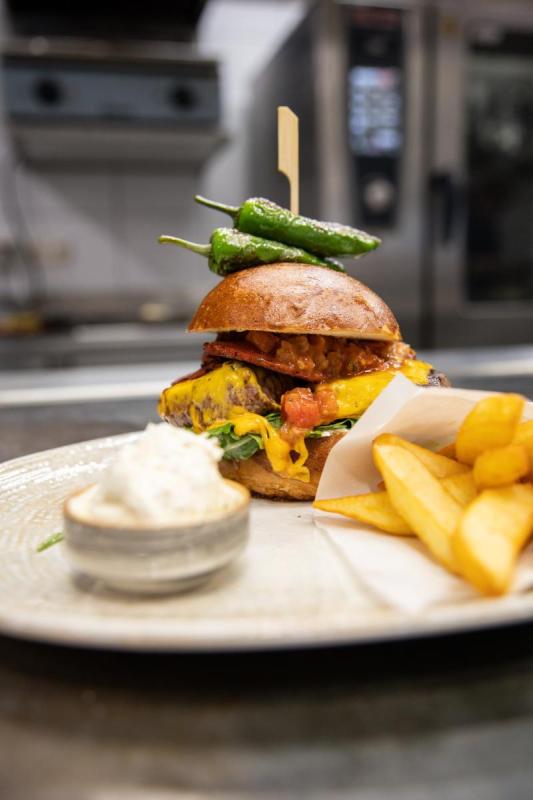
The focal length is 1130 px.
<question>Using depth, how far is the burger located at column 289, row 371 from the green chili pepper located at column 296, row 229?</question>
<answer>I get 0.078 metres.</answer>
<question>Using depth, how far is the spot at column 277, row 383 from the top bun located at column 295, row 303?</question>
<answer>I get 0.044 metres.</answer>
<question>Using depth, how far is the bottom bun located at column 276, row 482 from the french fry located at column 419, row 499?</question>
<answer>I get 0.121 metres.</answer>
